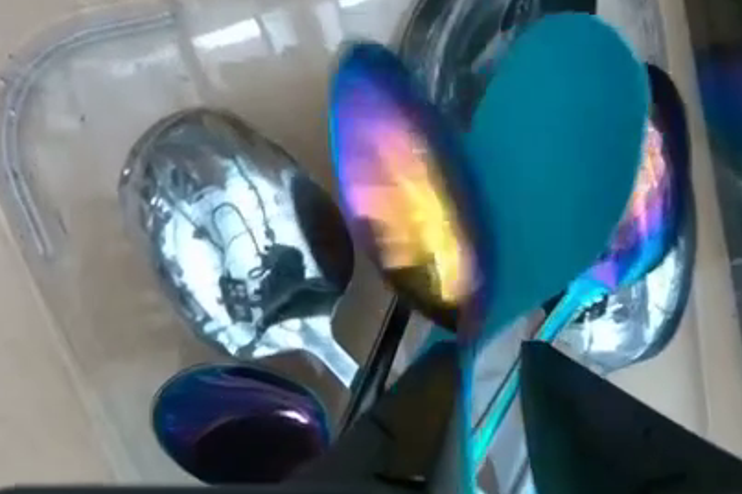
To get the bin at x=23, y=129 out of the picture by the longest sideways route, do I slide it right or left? Right.
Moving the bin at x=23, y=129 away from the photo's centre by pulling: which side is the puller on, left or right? Left.
